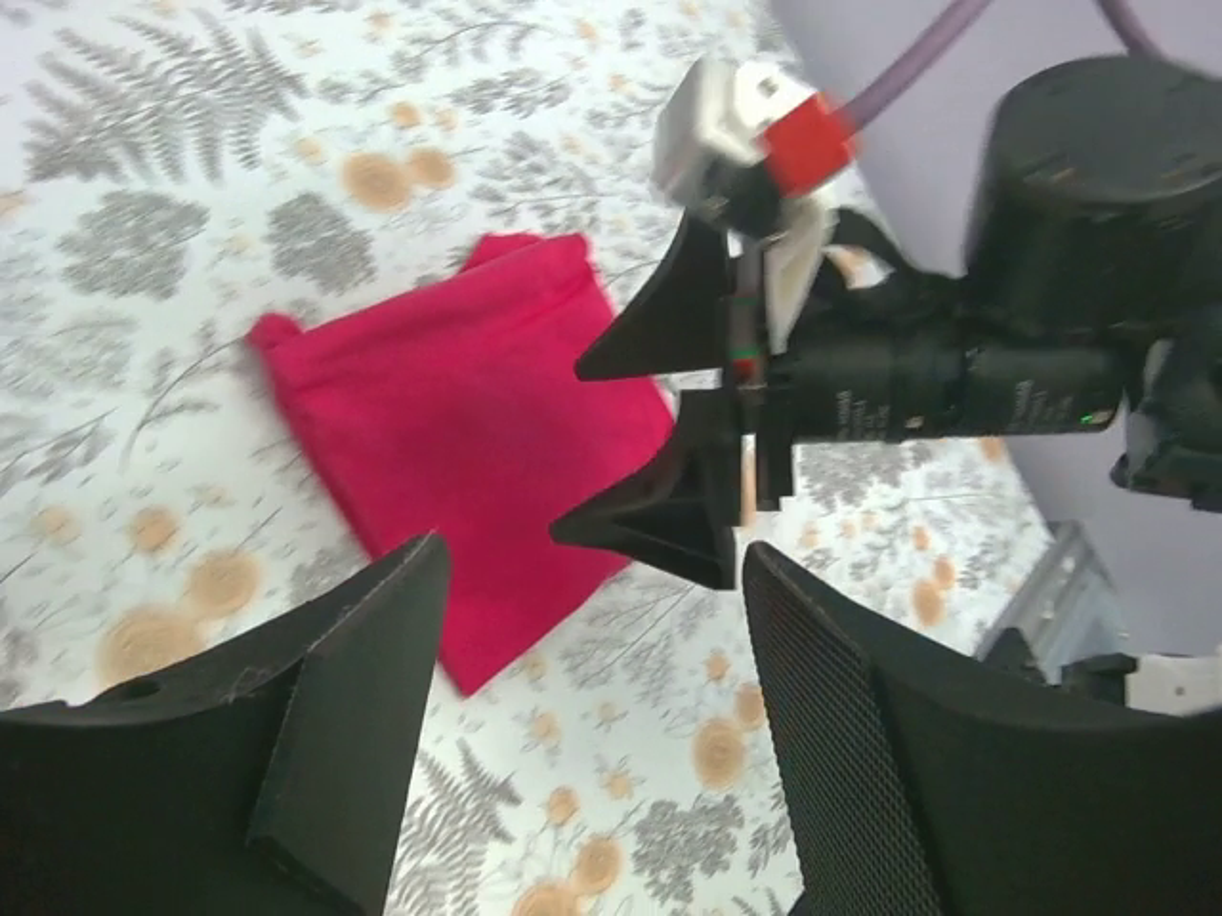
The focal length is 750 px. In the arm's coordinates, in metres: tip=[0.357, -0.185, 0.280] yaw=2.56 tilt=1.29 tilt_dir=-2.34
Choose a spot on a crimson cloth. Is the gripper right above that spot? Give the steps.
Crimson cloth: pixel (434, 405)
Where the gripper would land: (297, 662)
Offset right in the image ≈ 0.048 m
Offset up in the image ≈ 0.138 m
Image right, in the arm's axes = (cos(yaw), sin(yaw)) = (cos(2.56), sin(2.56)) = (-0.836, 0.549)
Image up, in the arm's axes = (-sin(yaw), cos(yaw)) = (-0.549, -0.836)
Move = offset right * image right + offset up * image up = 0.048 * (-0.836, 0.549) + 0.138 * (-0.549, -0.836) = (-0.116, -0.089) m
New position = tip + move = (0.357, -0.185) + (-0.116, -0.089) = (0.241, -0.274) m
Distance to move = sqrt((-0.116)^2 + (-0.089)^2) = 0.146 m
Lined up (within 0.02 m)? 0.146 >= 0.02, so no
